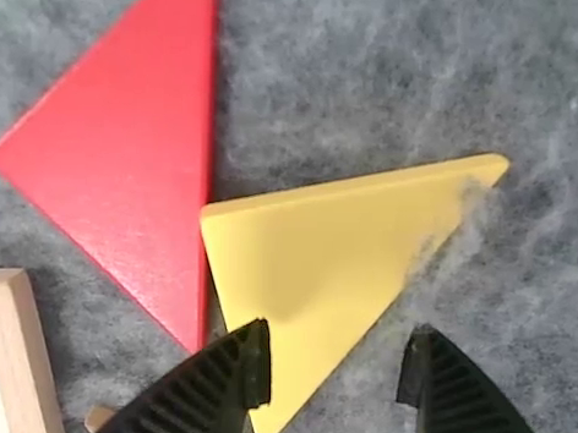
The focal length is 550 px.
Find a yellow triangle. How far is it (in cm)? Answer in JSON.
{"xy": [315, 259], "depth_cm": 13.2}
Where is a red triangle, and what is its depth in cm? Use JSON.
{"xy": [110, 152], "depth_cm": 12.9}
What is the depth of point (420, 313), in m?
0.142
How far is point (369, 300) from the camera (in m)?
0.137
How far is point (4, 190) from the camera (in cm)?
13.7
